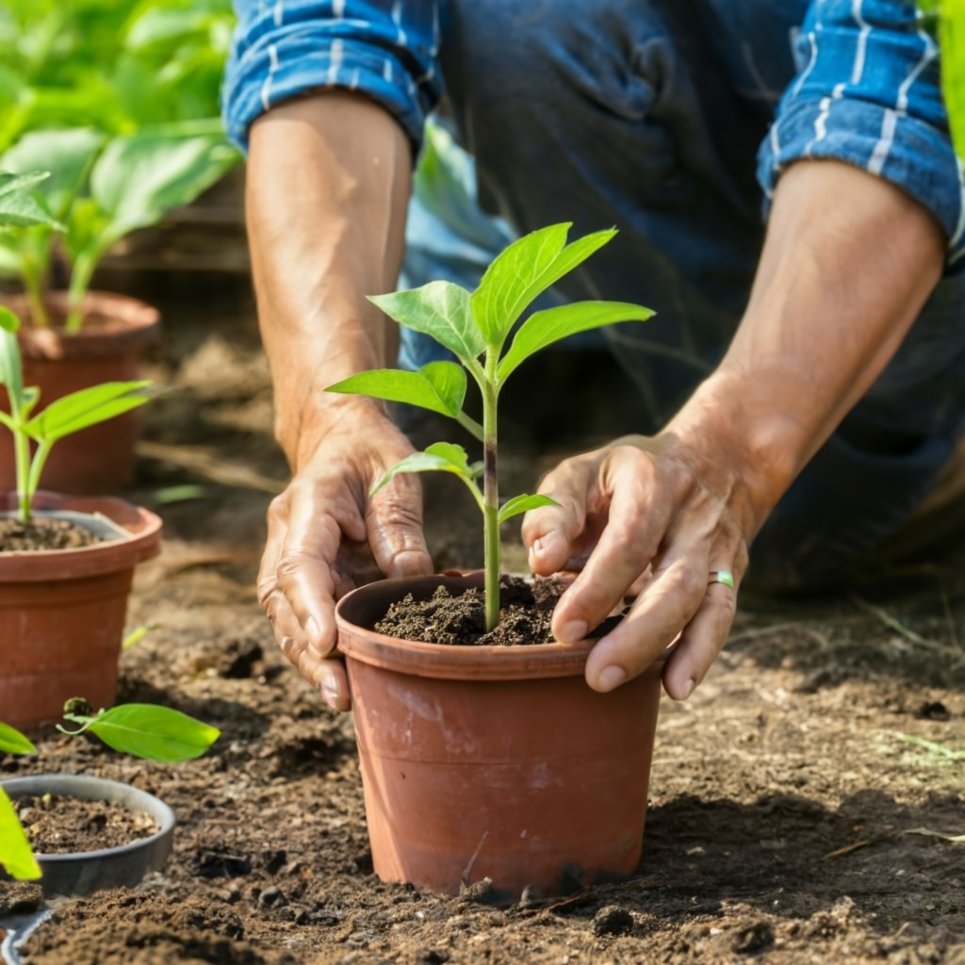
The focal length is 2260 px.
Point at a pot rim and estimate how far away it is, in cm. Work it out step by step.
Position in the image: (448, 653)
Edge pixels: (335, 618), (662, 662)
Size in the image = sqrt((662 - 335)**2 + (662 - 618)**2) = 330 px
Actual size ~ 13.7 cm
Depth = focal length * actual size / size in the image = 2260 * 13.7 / 330 = 93.8 cm
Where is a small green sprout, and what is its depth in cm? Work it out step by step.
Position in the image: (487, 361)
Edge pixels: (487, 628), (543, 228)
Size in the image = sqrt((543 - 487)**2 + (628 - 228)**2) = 404 px
Actual size ~ 16.7 cm
Depth = focal length * actual size / size in the image = 2260 * 16.7 / 404 = 93.4 cm
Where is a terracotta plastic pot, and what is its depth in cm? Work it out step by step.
Position in the image: (492, 756)
Edge pixels: (338, 648), (640, 851)
Size in the image = sqrt((640 - 338)**2 + (851 - 648)**2) = 364 px
Actual size ~ 15.5 cm
Depth = focal length * actual size / size in the image = 2260 * 15.5 / 364 = 96.2 cm
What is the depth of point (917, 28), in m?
1.200
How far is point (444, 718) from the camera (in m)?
0.953
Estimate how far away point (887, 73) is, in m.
1.183
